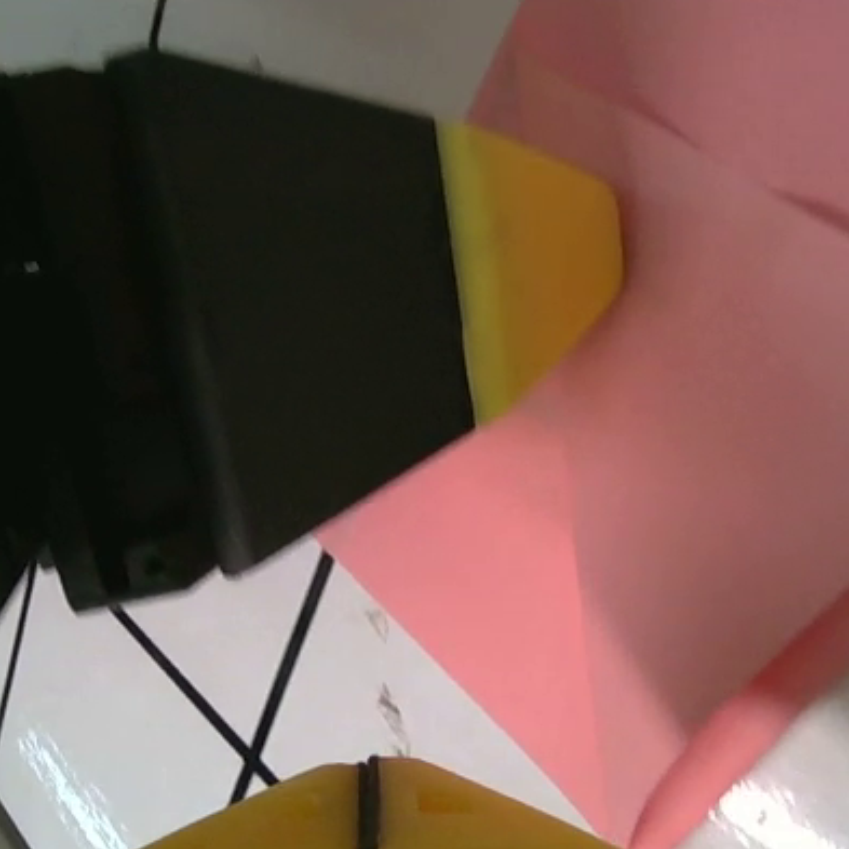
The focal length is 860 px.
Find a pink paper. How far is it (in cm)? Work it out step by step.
Position in the image: (603, 562)
Edge pixels: (499, 721), (787, 204)
Size in the image = √((787 - 499)² + (721 - 204)²) = 592 px
Physical size ≈ 8.9 cm
Depth = focal length · physical size / size in the image = 860 · 8.9 / 592 = 12.9 cm
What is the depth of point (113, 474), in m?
0.102
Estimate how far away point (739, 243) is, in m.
0.114
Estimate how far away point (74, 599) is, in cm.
10.5
